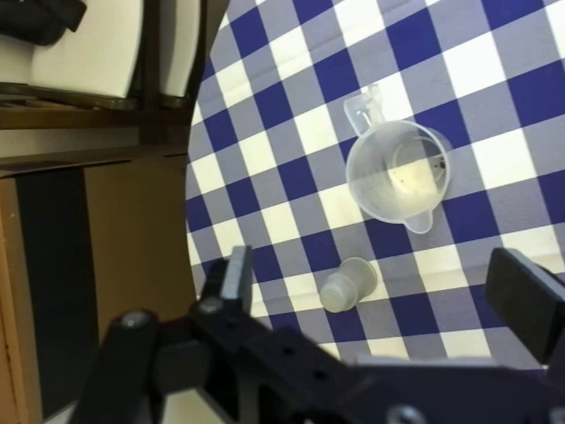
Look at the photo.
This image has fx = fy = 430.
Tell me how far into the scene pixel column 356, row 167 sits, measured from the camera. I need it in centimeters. 44.5 cm
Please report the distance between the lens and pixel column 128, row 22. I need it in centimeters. 76.2 cm
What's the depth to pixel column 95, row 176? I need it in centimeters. 100.0 cm
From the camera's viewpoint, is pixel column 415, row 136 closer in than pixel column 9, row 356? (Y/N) Y
